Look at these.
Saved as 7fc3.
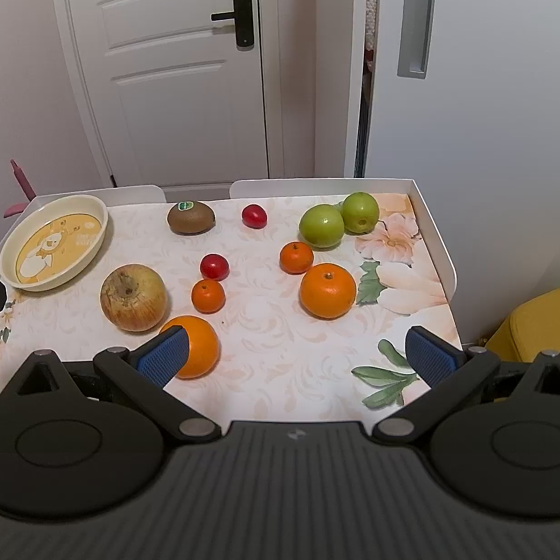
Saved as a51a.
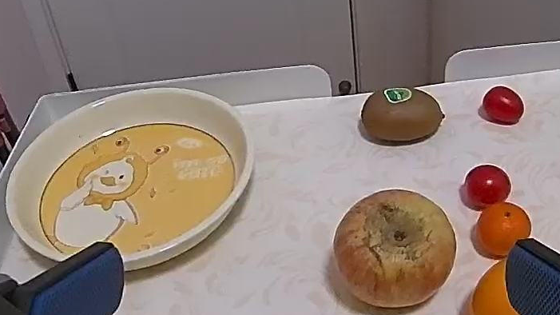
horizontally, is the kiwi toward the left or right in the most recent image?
Right
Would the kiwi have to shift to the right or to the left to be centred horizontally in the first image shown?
Right
